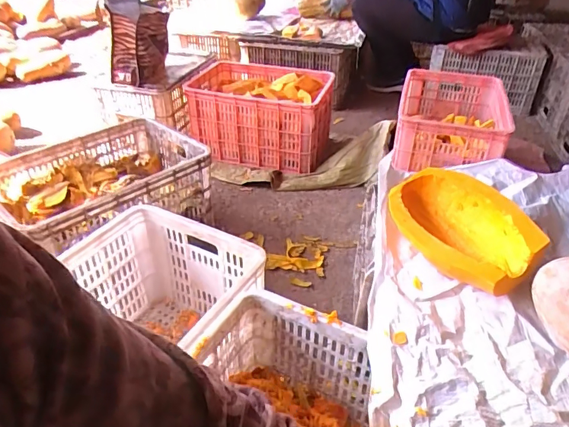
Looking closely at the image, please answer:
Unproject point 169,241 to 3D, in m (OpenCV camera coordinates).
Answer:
(-0.260, 0.063, 1.015)

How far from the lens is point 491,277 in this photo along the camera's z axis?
634 mm

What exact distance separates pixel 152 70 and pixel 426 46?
1.574 meters

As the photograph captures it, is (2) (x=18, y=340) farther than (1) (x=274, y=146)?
No

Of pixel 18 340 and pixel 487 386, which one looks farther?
pixel 487 386

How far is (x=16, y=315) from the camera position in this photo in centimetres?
17.7

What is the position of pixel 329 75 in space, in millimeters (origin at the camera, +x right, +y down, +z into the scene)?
(173, -532, 1725)

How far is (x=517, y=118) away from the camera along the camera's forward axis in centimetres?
229.4

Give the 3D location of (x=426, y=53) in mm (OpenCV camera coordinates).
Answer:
(817, -919, 2571)

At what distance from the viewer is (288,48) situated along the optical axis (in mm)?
1953

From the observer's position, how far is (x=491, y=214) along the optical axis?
29.20 inches

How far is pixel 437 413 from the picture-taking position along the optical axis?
53.2 cm

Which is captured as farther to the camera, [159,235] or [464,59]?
[464,59]

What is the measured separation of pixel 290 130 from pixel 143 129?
50.5cm

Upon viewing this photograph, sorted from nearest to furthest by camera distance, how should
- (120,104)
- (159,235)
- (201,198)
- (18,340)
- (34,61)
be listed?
(18,340) → (159,235) → (201,198) → (120,104) → (34,61)

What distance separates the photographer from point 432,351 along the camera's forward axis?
0.602 metres

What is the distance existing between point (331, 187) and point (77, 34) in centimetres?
171.5

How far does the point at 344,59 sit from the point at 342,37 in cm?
9.7

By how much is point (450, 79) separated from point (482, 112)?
0.643 ft

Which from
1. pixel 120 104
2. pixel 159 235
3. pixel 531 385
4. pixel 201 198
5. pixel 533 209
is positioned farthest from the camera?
pixel 120 104

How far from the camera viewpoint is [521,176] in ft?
3.026

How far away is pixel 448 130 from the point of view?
143.8cm

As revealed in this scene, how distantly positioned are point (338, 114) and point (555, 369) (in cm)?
178.5
